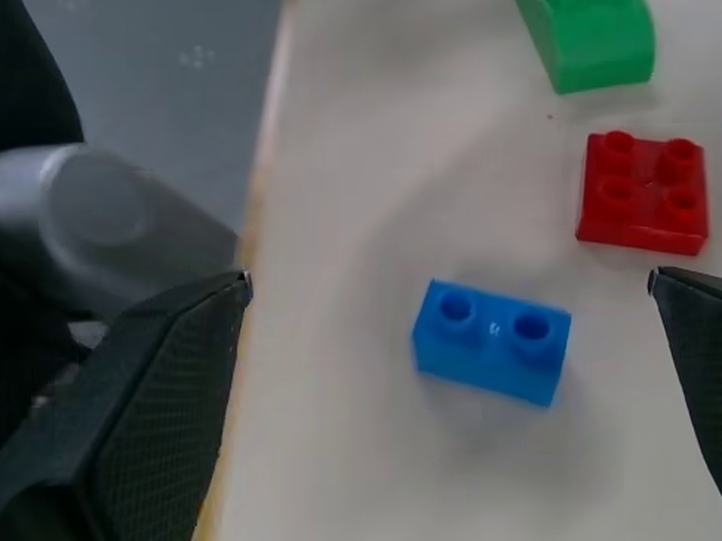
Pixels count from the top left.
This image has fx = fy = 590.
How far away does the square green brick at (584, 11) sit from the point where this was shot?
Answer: 19.7 cm.
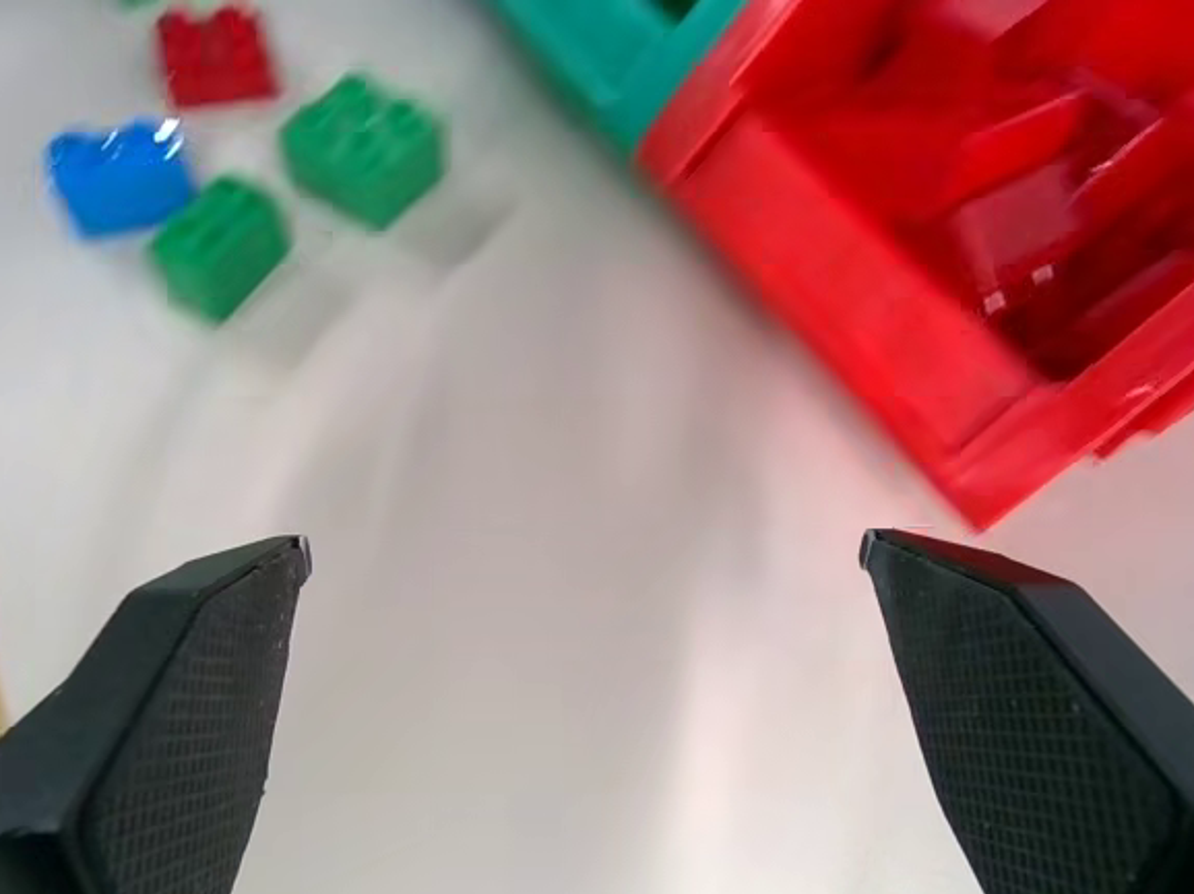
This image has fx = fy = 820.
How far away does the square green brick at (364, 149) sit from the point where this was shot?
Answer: 22.3 cm.
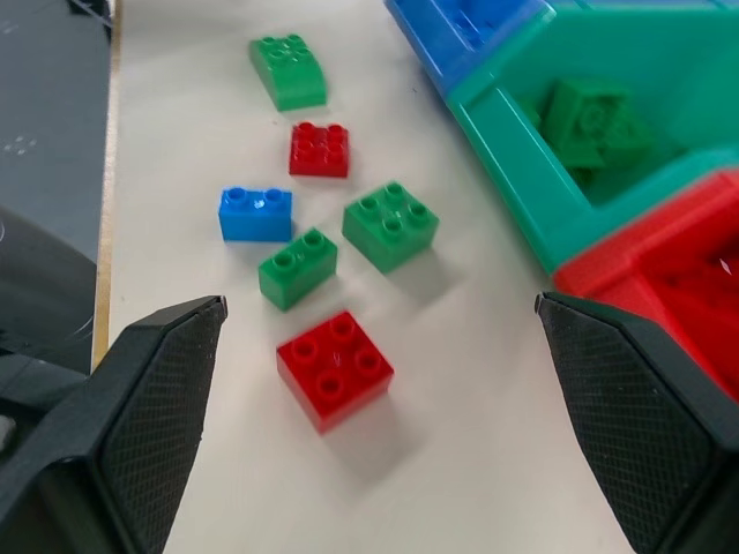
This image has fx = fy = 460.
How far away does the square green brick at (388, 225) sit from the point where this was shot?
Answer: 21.1 cm.
